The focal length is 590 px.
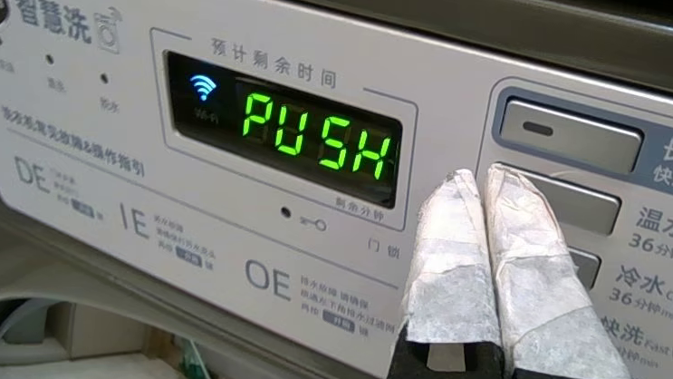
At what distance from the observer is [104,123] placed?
20.2cm

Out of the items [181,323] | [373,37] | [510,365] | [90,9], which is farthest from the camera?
[181,323]

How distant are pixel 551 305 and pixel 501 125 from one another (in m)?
0.05

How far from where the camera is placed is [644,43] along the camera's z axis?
10.8cm

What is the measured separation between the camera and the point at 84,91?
7.87 inches

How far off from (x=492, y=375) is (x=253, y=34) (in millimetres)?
108

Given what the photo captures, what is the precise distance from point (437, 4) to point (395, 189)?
4.8 centimetres

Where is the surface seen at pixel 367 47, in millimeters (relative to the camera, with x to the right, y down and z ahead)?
(8, -33, 139)

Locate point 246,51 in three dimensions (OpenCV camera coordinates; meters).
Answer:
(-0.022, -0.036, 0.158)

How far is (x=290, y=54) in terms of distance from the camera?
0.15 metres

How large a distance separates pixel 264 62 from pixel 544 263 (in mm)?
92

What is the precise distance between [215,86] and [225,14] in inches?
0.84

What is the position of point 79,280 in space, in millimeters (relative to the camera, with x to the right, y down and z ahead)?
(-104, 38, 259)

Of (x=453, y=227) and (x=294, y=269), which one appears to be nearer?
(x=453, y=227)

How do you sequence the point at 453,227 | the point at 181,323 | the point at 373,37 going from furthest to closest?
the point at 181,323
the point at 373,37
the point at 453,227

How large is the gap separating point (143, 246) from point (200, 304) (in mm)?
29

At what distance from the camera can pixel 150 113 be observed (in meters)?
0.19

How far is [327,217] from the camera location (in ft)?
0.56

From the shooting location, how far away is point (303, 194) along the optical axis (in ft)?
0.56

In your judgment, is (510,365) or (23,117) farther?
(23,117)

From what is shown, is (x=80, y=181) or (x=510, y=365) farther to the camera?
(x=80, y=181)

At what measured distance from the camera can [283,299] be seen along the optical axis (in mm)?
195

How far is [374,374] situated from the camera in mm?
189
